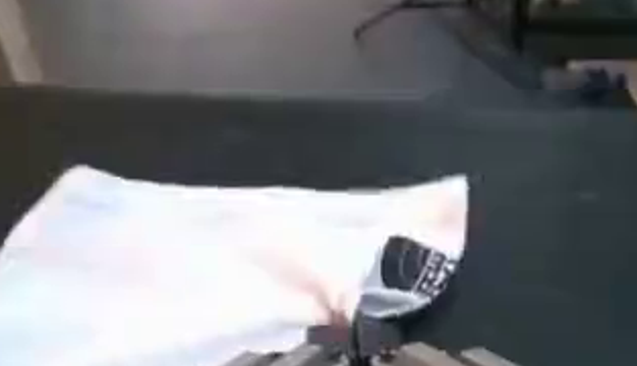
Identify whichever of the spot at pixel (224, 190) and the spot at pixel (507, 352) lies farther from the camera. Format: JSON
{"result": "spot at pixel (224, 190)"}
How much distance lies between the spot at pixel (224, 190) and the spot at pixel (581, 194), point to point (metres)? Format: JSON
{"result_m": 0.155}
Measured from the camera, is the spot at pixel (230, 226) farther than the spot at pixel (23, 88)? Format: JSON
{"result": false}
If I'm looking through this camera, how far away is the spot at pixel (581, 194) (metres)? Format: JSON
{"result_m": 0.286}
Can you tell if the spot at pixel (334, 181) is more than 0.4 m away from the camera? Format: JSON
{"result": false}
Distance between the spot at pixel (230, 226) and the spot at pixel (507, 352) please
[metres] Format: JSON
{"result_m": 0.116}
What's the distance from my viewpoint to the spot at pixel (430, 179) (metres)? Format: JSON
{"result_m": 0.298}
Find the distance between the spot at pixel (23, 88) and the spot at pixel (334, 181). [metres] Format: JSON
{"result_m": 0.203}
